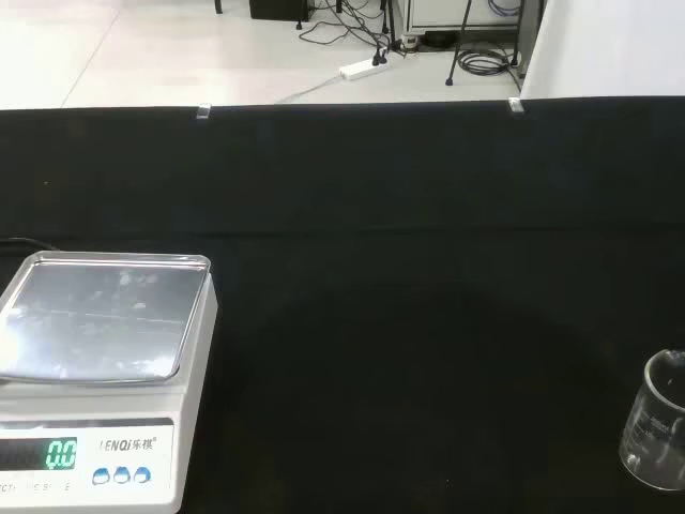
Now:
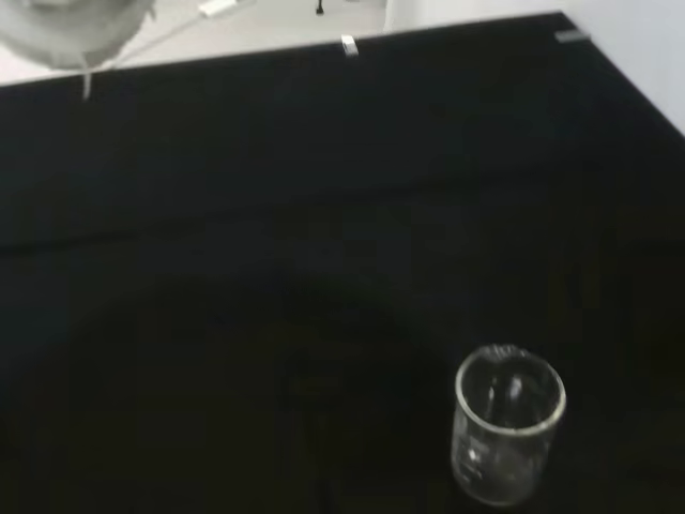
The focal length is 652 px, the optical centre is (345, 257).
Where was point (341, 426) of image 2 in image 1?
[520, 407]
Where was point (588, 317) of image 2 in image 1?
out of view
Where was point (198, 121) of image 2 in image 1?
[386, 153]
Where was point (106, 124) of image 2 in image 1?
[309, 147]
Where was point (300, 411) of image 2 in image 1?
[483, 390]
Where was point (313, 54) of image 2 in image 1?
[483, 109]
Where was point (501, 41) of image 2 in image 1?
[657, 115]
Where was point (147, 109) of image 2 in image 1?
[342, 139]
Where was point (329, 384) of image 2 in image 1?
[507, 373]
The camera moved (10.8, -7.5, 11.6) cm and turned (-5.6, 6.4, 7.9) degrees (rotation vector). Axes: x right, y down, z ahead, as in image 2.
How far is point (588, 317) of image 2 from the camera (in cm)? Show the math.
In image 1: out of view, so can't triangulate
Depth ≈ 59.0 cm
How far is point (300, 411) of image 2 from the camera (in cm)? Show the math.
In image 1: (483, 390)
Lens distortion: small
With the camera's turn undone = (483, 390) rotated by (5.6, -6.4, -7.9) degrees = (419, 309)
Shift in x = 419 - 300 = 119 px
Pixels from centre = 419 - 345 = 74 px
Depth = (focal length × move right - pixels from centre × move ahead) / shift = (652 × 10.8 - 74 × 11.6) / 119 = (7041.6 - 858.4) / 119 = 6183.2 / 119 = 52.0 cm
